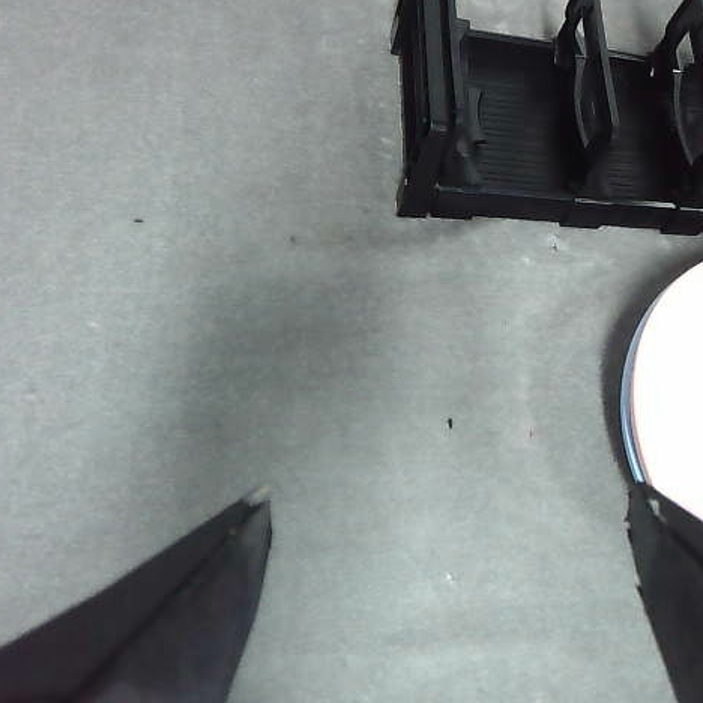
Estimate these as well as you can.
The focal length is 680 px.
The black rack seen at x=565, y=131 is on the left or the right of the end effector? Right
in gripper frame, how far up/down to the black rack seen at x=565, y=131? 47 millimetres up
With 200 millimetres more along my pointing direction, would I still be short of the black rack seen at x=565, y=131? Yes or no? Yes
